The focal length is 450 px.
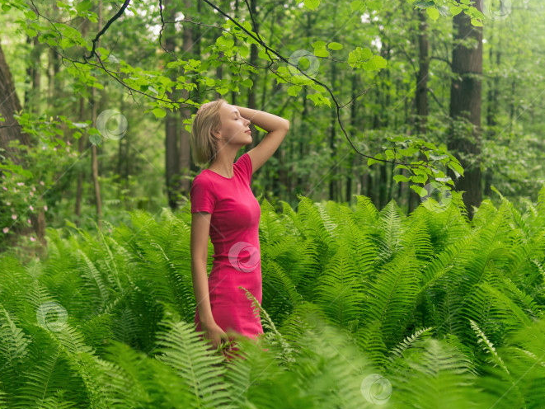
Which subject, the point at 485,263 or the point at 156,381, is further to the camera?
the point at 485,263

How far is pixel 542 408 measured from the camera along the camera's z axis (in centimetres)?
140

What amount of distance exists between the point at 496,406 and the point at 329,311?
1294 millimetres

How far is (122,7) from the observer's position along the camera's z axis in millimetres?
2564

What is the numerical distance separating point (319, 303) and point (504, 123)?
14.0m

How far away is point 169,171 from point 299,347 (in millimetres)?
12096

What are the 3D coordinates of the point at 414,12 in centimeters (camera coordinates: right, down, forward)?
(342, -462, 1081)

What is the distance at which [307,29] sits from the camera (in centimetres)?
1148

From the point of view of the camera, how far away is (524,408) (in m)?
1.39

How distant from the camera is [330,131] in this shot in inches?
564

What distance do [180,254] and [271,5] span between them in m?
8.34

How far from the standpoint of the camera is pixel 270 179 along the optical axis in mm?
12766

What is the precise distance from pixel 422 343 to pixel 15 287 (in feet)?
9.32

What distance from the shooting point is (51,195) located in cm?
1327

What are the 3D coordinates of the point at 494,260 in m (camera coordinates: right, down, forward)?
(1.48, 0.38, 2.95)

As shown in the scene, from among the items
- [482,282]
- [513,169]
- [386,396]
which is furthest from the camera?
[513,169]

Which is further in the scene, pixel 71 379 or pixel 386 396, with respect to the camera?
pixel 71 379

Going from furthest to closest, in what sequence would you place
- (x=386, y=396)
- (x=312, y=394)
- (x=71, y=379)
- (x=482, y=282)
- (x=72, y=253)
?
(x=72, y=253) > (x=482, y=282) > (x=71, y=379) > (x=386, y=396) > (x=312, y=394)

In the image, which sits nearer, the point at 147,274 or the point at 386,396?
the point at 386,396

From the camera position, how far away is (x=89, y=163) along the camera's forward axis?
47.2ft

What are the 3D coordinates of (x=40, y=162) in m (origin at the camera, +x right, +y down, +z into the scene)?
(-4.48, -0.82, 8.98)

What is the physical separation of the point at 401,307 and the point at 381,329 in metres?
0.18

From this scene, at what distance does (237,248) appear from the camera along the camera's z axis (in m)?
2.18
